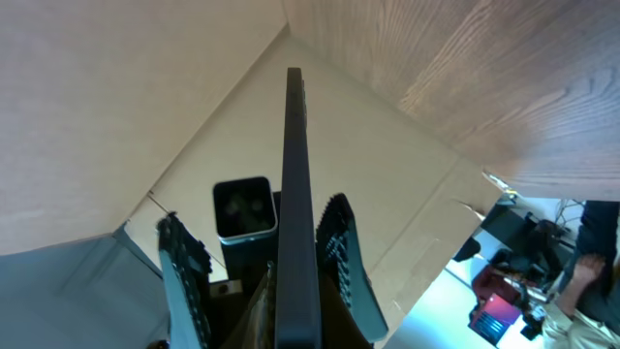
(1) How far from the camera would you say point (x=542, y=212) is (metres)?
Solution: Approximately 3.113 meters.
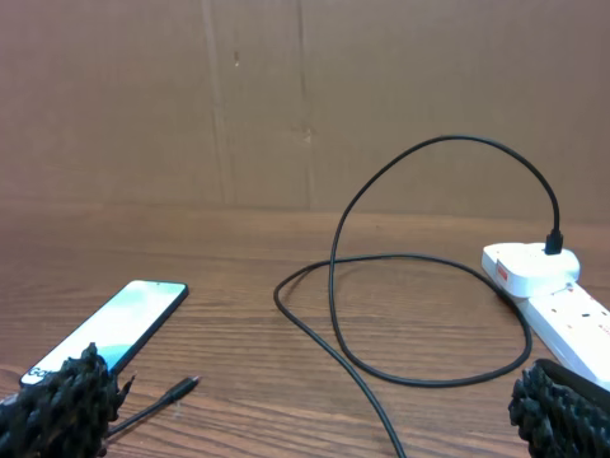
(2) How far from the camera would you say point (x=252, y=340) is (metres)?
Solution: Approximately 0.388 meters.
